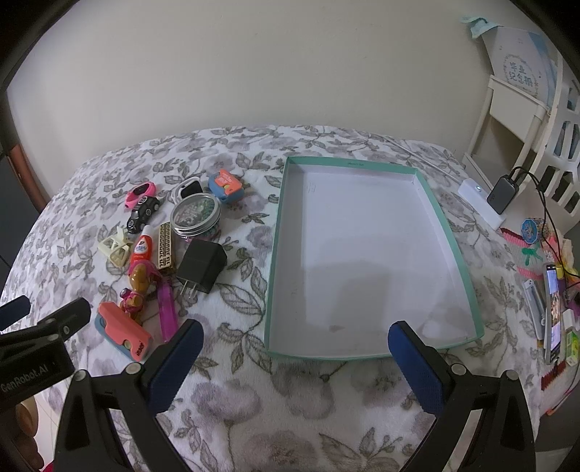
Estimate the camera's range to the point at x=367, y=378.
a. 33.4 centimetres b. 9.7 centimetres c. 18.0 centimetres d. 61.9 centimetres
c
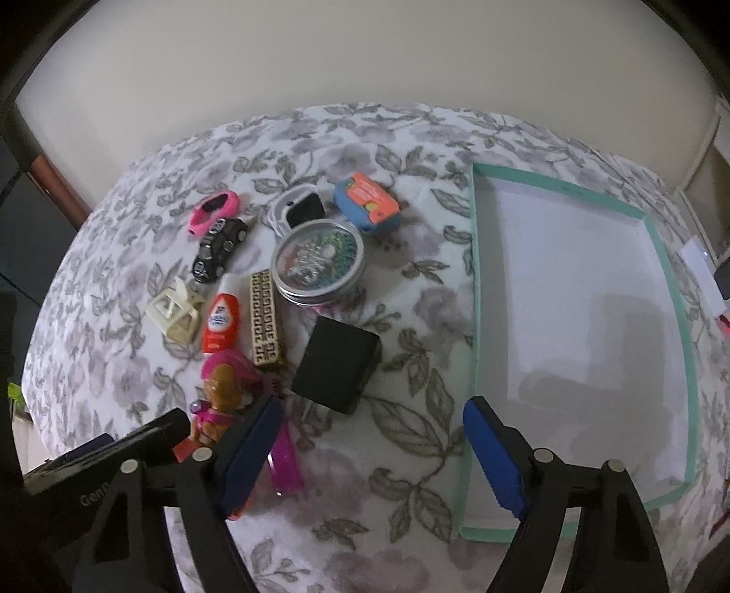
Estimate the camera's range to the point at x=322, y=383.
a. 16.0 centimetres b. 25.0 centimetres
a
